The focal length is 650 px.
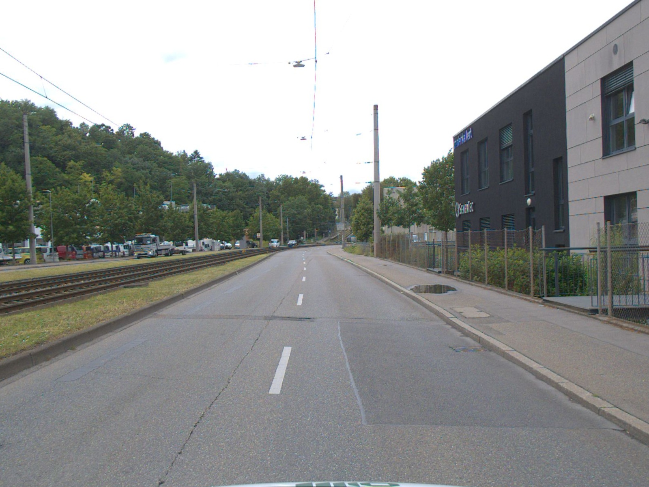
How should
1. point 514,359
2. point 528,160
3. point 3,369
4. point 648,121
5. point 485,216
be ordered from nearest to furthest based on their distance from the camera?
point 3,369
point 514,359
point 648,121
point 528,160
point 485,216

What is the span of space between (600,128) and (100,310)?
50.9 feet

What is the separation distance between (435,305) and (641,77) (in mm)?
8635

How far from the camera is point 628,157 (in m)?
18.5

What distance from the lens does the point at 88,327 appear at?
10.5m

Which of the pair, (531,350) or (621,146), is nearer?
(531,350)

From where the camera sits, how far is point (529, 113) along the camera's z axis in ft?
89.5

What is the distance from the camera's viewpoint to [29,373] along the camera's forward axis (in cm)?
758

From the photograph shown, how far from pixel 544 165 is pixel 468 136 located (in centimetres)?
1169

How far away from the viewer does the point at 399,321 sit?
13107mm

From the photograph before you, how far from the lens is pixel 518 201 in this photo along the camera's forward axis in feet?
93.6

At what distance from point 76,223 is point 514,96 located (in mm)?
52709

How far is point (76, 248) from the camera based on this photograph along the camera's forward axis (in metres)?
69.9

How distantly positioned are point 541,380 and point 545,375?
17 cm

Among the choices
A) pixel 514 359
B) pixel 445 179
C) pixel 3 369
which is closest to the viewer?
pixel 3 369

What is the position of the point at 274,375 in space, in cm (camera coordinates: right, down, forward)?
(-58, 145, 759)

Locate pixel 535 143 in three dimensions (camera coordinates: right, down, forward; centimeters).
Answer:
(832, -377, 2599)

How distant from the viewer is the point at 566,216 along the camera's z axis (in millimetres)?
23077

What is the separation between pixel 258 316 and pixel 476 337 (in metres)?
4.63

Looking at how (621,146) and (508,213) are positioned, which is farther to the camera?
(508,213)

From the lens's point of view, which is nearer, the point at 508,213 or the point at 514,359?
the point at 514,359

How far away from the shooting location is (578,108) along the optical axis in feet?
71.7

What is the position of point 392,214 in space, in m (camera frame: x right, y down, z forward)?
(4.94, -2.05, 48.03)
